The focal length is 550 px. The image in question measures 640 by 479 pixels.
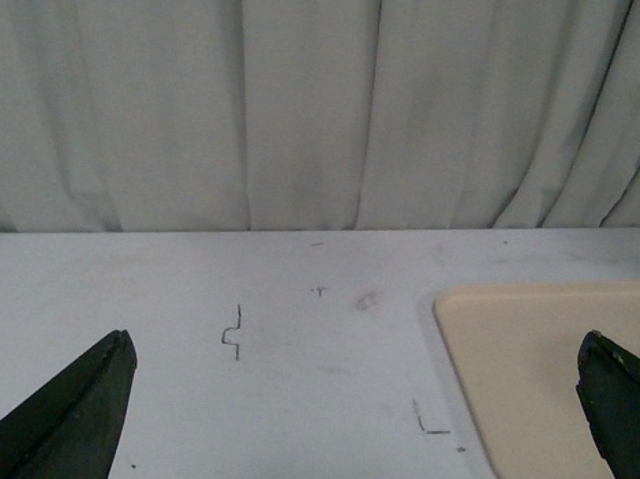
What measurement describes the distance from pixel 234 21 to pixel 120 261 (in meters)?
0.275

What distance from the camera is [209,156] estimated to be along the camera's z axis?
0.545m

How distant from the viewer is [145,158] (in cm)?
53.8

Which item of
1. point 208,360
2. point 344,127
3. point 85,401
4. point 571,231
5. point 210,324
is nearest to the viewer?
point 85,401

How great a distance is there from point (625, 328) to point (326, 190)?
310mm

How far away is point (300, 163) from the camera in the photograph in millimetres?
555

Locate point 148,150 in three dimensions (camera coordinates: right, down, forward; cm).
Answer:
(-17.1, -8.8, 53.2)

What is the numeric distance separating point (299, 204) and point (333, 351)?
18.7 centimetres

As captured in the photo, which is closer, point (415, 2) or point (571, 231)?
point (415, 2)

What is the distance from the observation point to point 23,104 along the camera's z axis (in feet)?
1.601

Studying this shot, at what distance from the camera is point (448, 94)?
1.694 feet

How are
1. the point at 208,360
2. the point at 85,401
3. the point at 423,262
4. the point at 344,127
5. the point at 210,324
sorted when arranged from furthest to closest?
1. the point at 423,262
2. the point at 344,127
3. the point at 210,324
4. the point at 208,360
5. the point at 85,401

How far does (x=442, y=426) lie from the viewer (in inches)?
15.95

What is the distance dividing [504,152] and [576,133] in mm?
73

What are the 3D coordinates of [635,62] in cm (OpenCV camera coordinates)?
(29.2, -16.4, 50.8)

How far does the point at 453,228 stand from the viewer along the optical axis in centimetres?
64.4

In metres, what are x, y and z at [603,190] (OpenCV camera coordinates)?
(0.315, -0.055, 0.614)

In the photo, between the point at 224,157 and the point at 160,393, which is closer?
the point at 160,393

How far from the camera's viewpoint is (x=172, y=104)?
0.503 meters

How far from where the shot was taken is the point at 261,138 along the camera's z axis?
53.1cm

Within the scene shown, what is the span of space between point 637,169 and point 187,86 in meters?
0.488

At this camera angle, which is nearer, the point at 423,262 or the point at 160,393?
the point at 160,393

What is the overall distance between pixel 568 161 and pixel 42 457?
2.008ft
